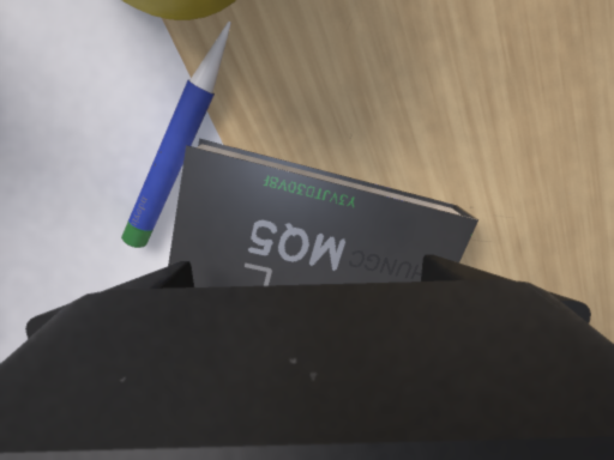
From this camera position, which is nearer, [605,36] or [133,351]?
[133,351]

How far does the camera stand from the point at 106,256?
176 millimetres

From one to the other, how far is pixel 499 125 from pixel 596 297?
116 millimetres

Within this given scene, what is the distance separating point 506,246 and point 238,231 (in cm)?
13.4

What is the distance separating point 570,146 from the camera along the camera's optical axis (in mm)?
167

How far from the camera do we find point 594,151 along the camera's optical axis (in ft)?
0.553

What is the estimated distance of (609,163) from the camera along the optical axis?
0.561 feet

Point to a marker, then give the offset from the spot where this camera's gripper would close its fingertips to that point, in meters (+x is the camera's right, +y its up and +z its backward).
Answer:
[175, 146], offset (-0.054, 0.051, -0.005)

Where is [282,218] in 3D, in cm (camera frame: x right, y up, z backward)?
(-1.0, 0.5, -14.9)

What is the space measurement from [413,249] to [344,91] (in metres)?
0.074

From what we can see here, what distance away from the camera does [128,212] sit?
16.9cm

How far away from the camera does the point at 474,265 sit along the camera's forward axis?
0.614 feet

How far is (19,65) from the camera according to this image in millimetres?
145

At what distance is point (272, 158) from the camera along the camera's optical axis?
0.531 feet

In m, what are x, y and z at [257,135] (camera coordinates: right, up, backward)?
(-0.022, 0.041, -0.159)

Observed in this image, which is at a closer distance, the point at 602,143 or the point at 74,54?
the point at 74,54

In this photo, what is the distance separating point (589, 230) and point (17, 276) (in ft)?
0.934

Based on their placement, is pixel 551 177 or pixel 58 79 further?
pixel 551 177
